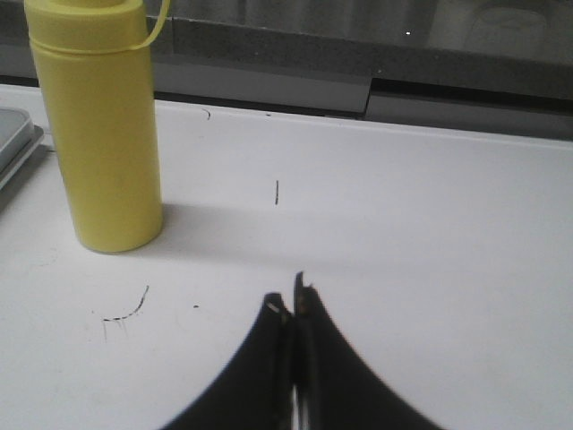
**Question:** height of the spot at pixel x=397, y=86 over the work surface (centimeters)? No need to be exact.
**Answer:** roughly 4 cm

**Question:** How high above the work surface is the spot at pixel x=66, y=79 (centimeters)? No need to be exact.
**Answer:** roughly 13 cm

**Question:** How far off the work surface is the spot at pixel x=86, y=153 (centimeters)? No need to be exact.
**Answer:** roughly 8 cm

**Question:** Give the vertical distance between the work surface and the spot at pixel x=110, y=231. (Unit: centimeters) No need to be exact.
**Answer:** roughly 2 cm

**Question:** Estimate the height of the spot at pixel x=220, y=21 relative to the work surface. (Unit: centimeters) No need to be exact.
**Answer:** roughly 9 cm

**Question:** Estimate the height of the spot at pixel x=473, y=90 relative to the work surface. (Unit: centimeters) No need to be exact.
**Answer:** roughly 5 cm

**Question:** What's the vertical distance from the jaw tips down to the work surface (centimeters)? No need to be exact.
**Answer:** roughly 13 cm

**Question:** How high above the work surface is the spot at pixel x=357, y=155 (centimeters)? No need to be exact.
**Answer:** roughly 0 cm

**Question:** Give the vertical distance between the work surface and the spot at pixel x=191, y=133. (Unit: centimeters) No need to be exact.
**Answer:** roughly 0 cm

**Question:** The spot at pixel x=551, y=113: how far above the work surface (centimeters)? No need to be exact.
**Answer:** roughly 3 cm

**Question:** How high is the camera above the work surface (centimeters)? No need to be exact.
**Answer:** roughly 23 cm

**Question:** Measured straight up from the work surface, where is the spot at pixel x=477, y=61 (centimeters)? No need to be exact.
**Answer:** roughly 9 cm

